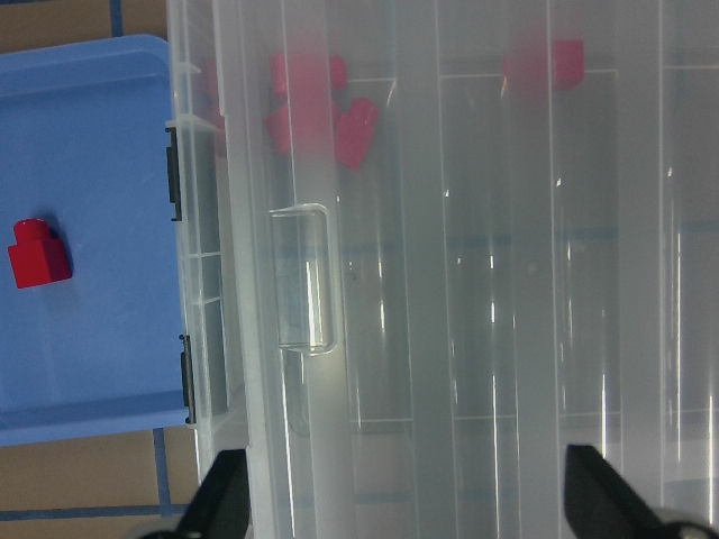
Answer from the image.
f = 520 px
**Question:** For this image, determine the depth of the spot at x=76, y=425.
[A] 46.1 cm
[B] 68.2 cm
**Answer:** A

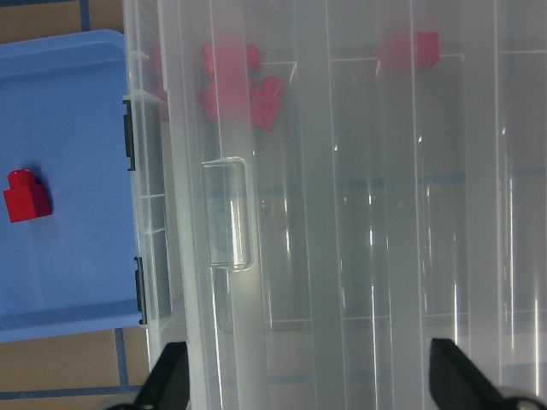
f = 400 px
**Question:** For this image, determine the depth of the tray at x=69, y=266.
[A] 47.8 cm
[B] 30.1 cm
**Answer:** A

